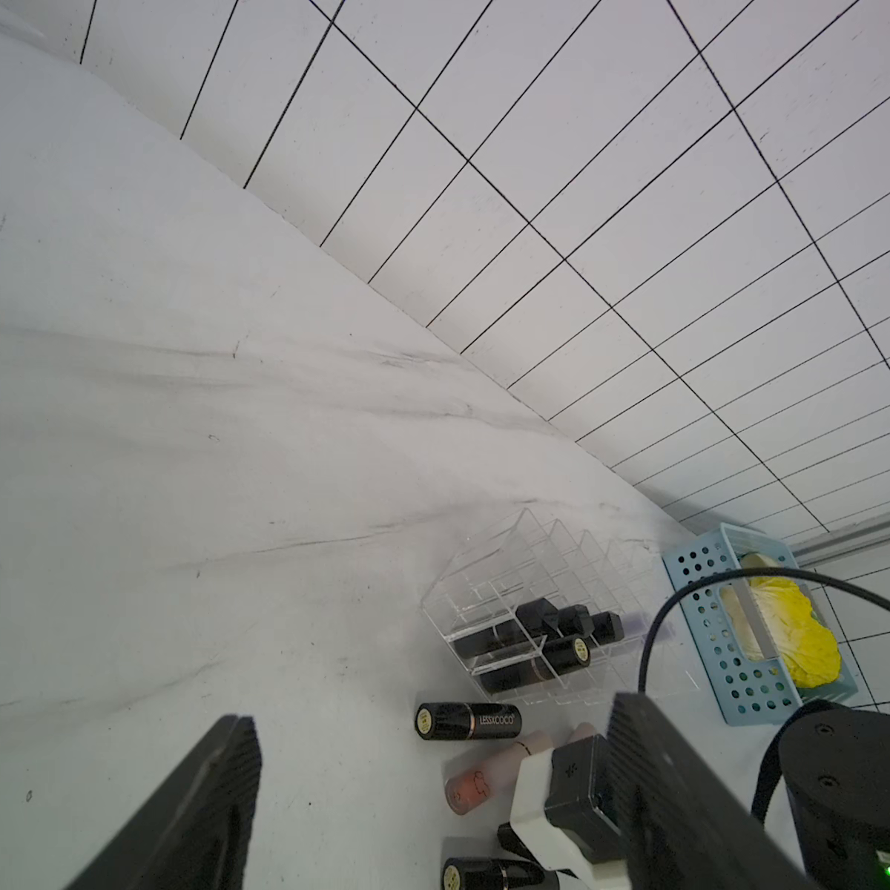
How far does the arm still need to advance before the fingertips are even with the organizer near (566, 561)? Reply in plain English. Roughly 32.9 centimeters ahead of the tips.
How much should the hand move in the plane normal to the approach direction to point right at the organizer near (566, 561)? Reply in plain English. Shift 15.8 centimeters right and 22.7 centimeters down.
